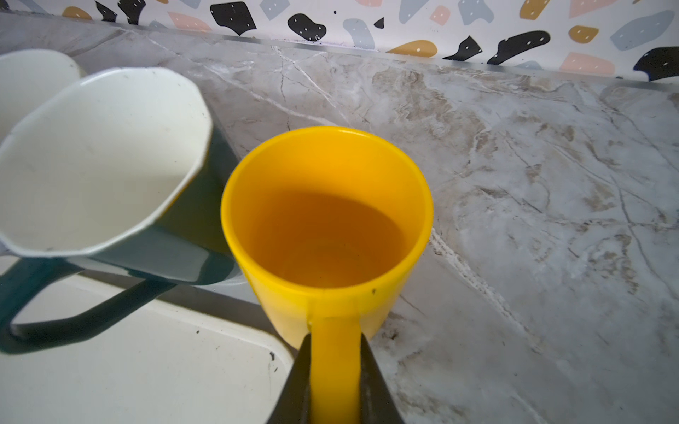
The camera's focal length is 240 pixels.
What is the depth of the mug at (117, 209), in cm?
11.2
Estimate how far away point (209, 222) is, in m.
0.103
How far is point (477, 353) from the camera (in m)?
0.157
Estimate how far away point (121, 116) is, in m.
0.115
